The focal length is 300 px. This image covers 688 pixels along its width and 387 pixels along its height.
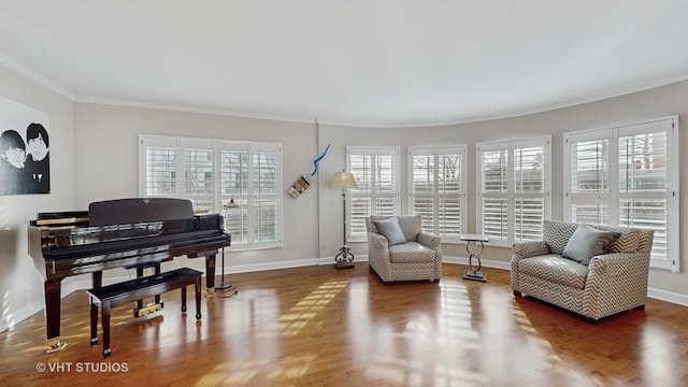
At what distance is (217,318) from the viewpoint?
3033mm

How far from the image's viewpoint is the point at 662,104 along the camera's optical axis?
3451 mm

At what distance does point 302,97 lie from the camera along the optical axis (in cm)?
394

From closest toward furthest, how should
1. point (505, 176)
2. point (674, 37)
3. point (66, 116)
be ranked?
point (674, 37) < point (66, 116) < point (505, 176)

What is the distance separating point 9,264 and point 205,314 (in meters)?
1.86

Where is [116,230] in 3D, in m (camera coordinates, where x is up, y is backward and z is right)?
(-0.32, -2.63, -1.98)

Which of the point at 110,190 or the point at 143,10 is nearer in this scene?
the point at 143,10

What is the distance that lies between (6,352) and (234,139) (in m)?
3.23

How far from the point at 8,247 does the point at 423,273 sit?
4494 mm

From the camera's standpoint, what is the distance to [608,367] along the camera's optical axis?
2186 mm

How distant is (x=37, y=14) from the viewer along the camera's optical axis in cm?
210

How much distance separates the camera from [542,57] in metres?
2.79

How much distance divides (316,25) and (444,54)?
1.21 m

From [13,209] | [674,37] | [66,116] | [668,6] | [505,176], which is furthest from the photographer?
[505,176]

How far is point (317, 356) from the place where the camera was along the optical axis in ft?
7.70

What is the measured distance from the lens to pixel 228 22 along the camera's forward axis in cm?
219

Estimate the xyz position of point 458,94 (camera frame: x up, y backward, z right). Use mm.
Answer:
(1264, -3834, 1455)

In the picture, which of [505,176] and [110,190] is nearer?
[110,190]

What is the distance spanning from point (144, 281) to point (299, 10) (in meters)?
2.61

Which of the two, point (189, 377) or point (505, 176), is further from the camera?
point (505, 176)

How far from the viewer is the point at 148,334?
8.84ft

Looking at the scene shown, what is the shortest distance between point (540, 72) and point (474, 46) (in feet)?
3.61

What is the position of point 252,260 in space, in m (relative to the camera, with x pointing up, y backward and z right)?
(-1.06, -4.75, -1.45)
